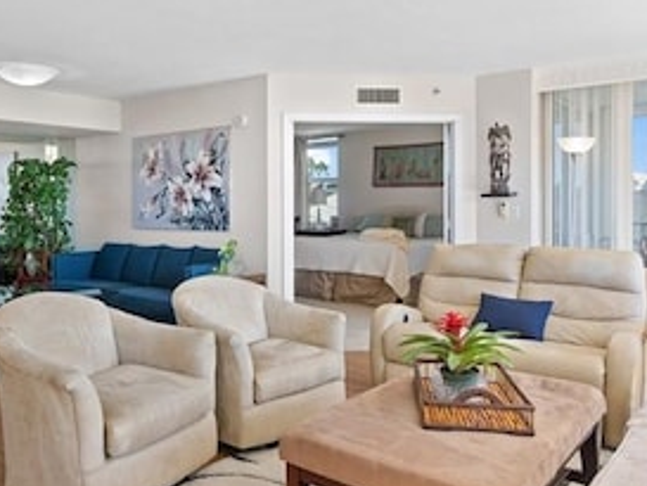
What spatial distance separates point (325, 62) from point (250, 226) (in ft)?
5.25

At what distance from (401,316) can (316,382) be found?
0.80 metres

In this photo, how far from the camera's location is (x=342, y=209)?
10360 millimetres

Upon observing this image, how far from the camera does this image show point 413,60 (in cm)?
512

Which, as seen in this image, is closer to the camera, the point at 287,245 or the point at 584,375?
the point at 584,375

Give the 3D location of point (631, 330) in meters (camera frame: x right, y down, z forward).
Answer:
(1.68, 0.47, 3.74)

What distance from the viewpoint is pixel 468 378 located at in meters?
2.61

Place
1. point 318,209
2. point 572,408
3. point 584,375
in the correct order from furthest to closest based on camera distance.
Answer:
point 318,209 > point 584,375 > point 572,408

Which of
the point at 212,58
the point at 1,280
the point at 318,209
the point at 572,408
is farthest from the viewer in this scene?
the point at 318,209

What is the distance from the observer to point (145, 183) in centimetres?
658

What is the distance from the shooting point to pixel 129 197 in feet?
22.3

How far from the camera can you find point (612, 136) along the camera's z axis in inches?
210

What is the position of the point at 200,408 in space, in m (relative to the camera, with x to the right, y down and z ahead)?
(-0.57, 0.74, 2.88)

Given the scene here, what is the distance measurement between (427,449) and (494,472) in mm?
230

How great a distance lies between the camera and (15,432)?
252cm

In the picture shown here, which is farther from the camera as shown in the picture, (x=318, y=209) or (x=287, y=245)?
(x=318, y=209)

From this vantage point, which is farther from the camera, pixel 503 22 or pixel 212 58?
pixel 212 58

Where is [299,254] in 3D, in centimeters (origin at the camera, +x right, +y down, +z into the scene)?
(-32, 13, 774)

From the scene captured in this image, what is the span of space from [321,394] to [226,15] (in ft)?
7.45

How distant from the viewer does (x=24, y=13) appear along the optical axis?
355 centimetres

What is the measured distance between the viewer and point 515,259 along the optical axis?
4.34 m

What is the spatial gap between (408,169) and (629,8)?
19.3 ft

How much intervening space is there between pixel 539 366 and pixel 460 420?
1.40 m
